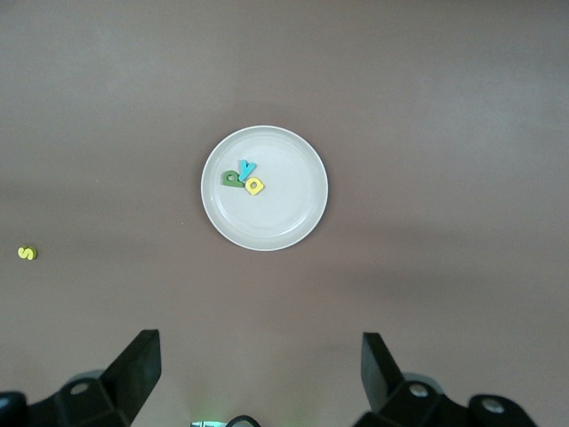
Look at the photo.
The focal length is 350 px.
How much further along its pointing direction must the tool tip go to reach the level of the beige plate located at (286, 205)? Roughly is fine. 0.41 m
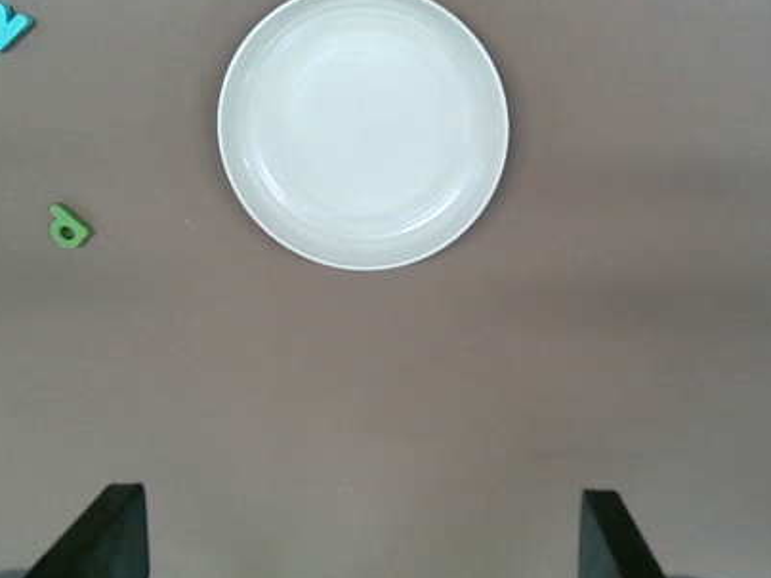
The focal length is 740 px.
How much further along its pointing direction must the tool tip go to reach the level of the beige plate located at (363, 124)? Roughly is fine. 0.37 m
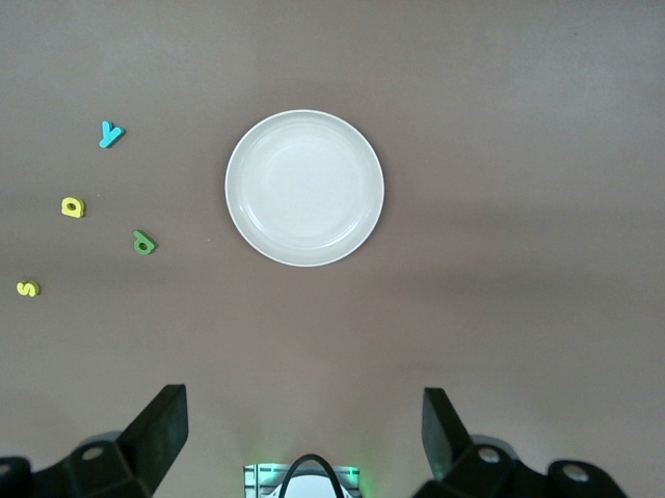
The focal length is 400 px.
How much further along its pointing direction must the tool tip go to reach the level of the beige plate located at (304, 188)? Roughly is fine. 0.37 m
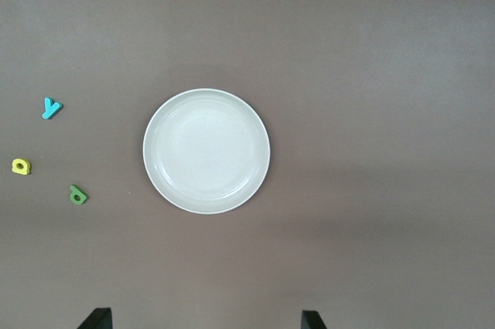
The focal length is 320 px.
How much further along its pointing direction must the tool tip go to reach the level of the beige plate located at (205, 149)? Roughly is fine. 0.37 m
